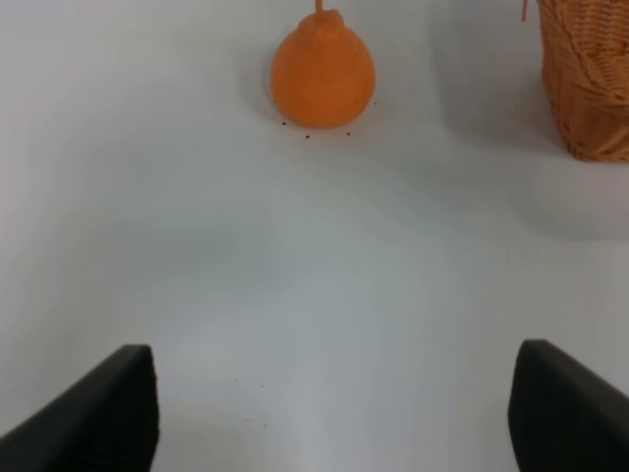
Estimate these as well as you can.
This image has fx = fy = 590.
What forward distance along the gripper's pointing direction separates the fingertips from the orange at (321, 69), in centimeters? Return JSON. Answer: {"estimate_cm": 36.7}
